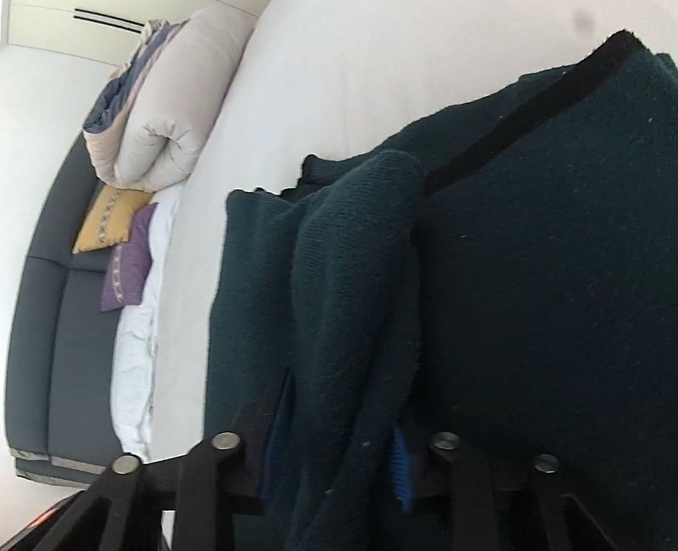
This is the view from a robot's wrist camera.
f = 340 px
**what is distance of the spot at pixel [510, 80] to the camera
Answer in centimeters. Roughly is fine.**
The camera is 12 cm from the spot at pixel [510, 80].

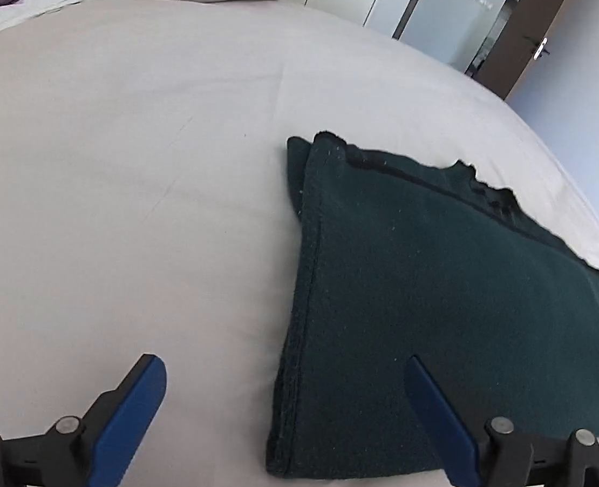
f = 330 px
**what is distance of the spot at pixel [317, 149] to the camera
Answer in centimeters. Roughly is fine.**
The camera is 25 cm from the spot at pixel [317, 149].

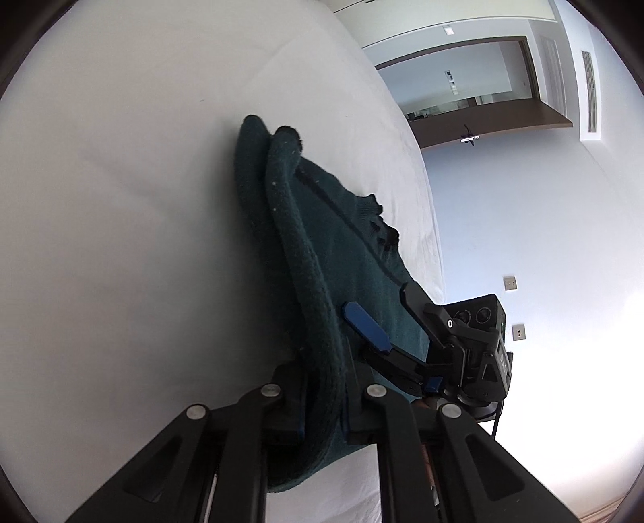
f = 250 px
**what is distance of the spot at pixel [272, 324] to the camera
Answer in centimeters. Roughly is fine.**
The camera is 17 cm from the spot at pixel [272, 324].

